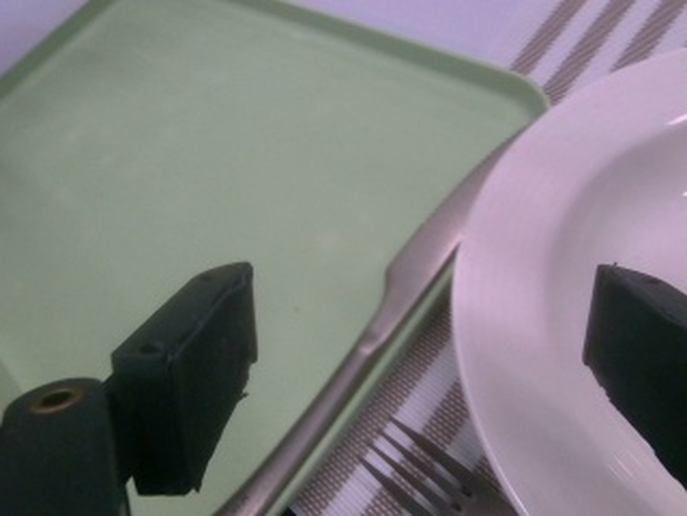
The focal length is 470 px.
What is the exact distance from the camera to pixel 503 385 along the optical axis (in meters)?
0.136

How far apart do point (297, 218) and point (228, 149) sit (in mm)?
69

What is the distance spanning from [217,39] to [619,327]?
315mm

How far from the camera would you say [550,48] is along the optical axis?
9.17 inches

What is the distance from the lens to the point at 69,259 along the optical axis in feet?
0.879

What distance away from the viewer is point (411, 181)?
0.721 ft

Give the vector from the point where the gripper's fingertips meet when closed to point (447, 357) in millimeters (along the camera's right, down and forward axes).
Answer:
(23, 32, 66)

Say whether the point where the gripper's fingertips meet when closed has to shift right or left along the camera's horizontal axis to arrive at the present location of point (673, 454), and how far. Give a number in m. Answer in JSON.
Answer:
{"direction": "right", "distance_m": 0.035}

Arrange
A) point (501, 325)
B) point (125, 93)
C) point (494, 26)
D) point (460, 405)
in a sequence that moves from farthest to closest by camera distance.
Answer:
1. point (125, 93)
2. point (494, 26)
3. point (460, 405)
4. point (501, 325)

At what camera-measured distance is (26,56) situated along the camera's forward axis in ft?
1.181

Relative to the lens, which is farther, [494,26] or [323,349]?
[494,26]

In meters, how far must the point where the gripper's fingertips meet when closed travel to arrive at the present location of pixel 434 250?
0.086

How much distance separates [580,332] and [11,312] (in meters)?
0.281

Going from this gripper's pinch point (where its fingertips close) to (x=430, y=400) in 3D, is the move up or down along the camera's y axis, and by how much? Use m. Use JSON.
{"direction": "down", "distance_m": 0.047}

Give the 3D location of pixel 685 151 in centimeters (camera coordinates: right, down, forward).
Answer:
(12.9, -4.0, 16.6)

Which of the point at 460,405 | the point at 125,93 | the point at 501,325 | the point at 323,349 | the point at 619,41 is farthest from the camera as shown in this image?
the point at 125,93

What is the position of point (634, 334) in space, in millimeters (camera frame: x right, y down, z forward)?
(52, 14, 80)

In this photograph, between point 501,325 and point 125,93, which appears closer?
point 501,325

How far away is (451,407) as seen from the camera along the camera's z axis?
6.65 inches

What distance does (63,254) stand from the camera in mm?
271

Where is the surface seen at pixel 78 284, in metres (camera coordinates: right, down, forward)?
(-0.140, 0.014, 0.257)

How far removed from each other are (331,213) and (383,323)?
2.59 inches

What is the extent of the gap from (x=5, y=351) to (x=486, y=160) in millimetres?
259

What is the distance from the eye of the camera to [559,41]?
0.764ft

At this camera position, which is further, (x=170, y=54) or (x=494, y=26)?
(x=170, y=54)

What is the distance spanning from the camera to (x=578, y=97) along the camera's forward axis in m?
0.173

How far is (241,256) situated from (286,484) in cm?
10.8
